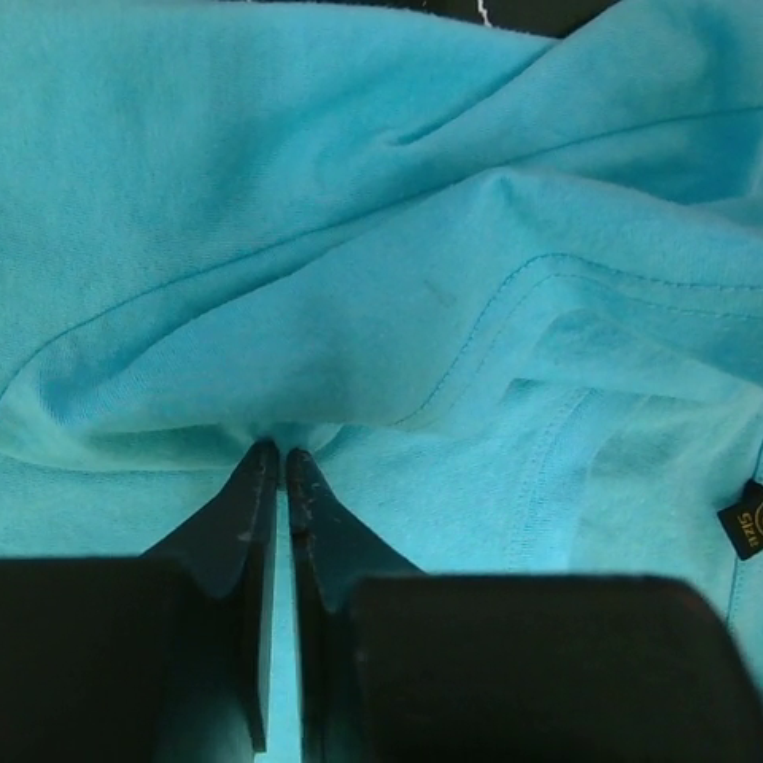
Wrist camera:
**If the turquoise cloth at (104,245) were pushed directly away from the centre of the photo, which way would it move in the image, right or left?**
left

**Suppose the small black size tag at (746,520) was the goal and the gripper had been traveling to the right as the camera sees it. Has it overshot or stopped short?**
stopped short

**In a 180-degree rotated copy of this photo, is the gripper to the right of the small black size tag at (746,520)?**
yes

